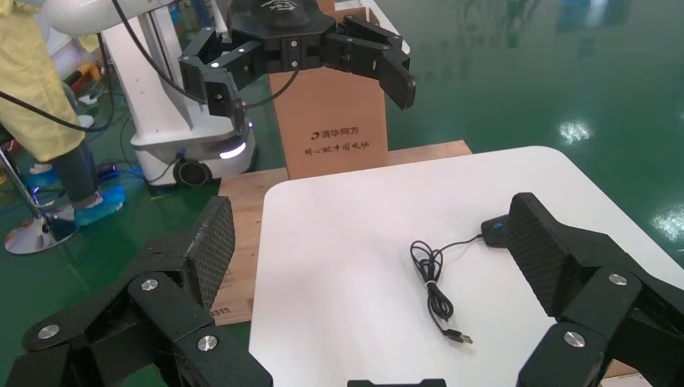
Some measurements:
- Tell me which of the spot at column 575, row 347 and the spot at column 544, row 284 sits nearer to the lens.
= spot at column 575, row 347
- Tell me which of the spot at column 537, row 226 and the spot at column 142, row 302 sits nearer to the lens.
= spot at column 142, row 302
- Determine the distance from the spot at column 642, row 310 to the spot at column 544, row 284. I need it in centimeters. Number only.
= 2.9
